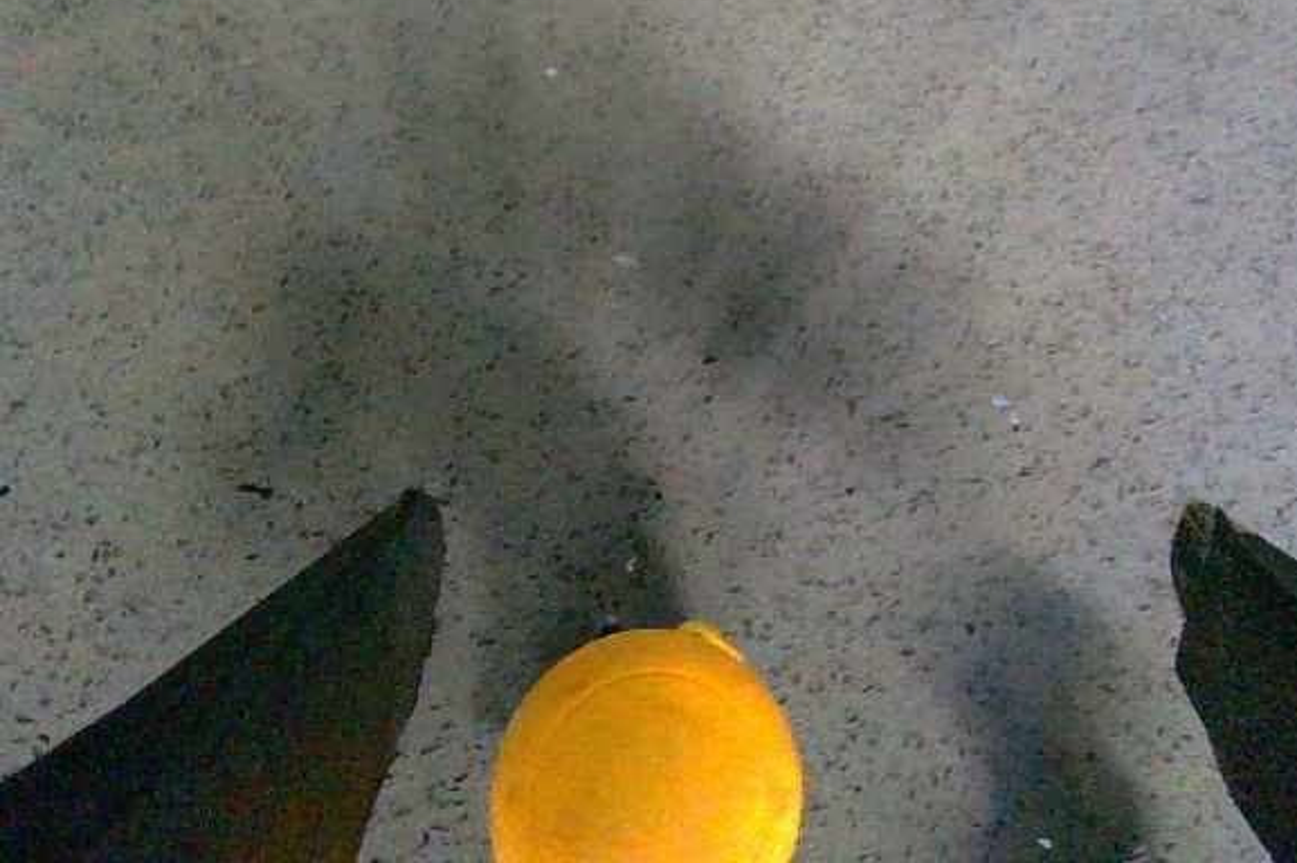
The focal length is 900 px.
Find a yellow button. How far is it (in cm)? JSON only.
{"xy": [648, 747], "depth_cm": 10.0}
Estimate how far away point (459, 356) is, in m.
0.197
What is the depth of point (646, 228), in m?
0.218
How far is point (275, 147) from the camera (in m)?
0.210
